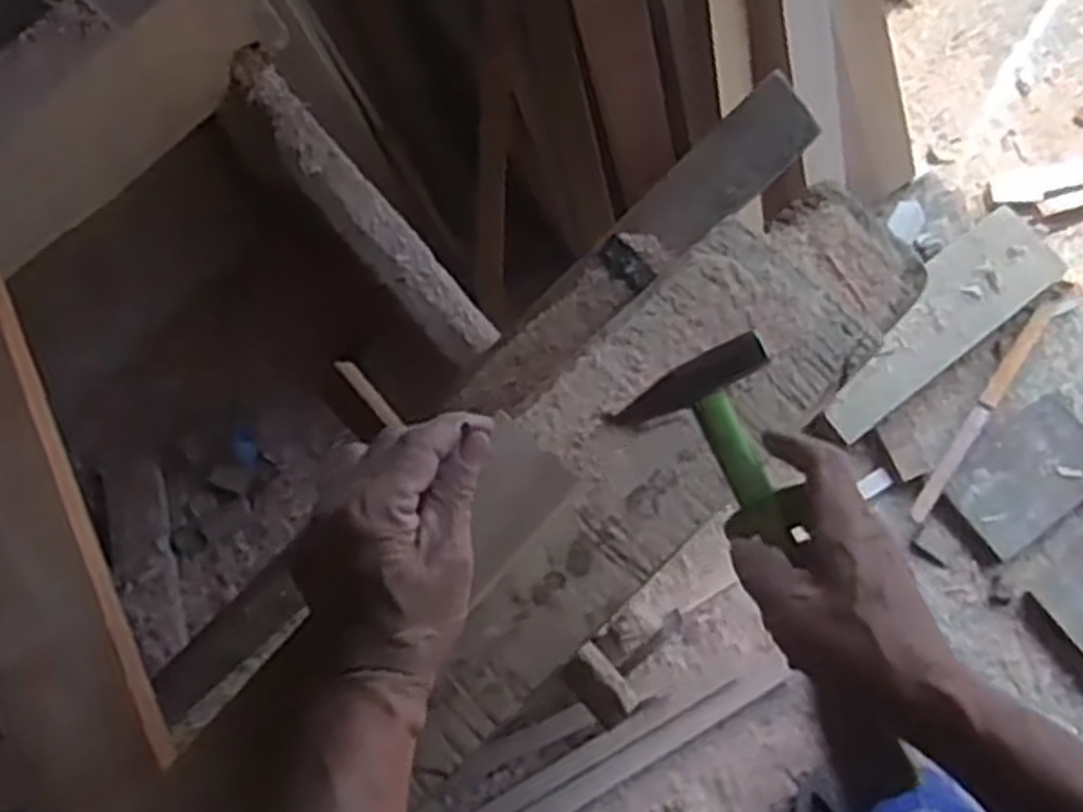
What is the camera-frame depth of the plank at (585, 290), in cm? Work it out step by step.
Edges: (475, 410), (799, 99)
Real span across the line of sight ≈ 33.0 cm
Span in pixels = sqrt((799 - 475)^2 + (410 - 99)^2) = 449 px
Focal length ≈ 1050 px
Depth = focal length * real span / span in pixels = 1050 * 33.0 / 449 = 77.2 cm
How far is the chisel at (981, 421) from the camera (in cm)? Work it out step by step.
Edges: (1054, 299), (911, 523)
Real span across the line of sight ≈ 34.2 cm
Span in pixels = sqrt((1054 - 911)^2 + (523 - 299)^2) = 266 px
Depth = focal length * real span / span in pixels = 1050 * 34.2 / 266 = 135.0 cm
